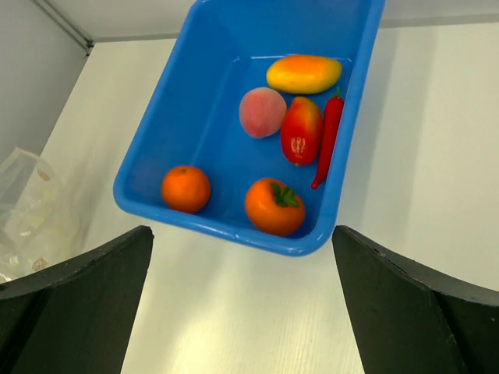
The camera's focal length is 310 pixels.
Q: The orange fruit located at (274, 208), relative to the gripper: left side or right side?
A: right
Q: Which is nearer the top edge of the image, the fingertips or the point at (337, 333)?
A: the fingertips
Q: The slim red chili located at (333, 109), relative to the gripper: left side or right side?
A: right
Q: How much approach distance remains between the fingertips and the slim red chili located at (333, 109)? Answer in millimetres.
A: approximately 308 millimetres
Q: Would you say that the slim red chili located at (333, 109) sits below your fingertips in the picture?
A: no
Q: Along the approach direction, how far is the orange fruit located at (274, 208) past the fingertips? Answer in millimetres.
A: approximately 157 millimetres
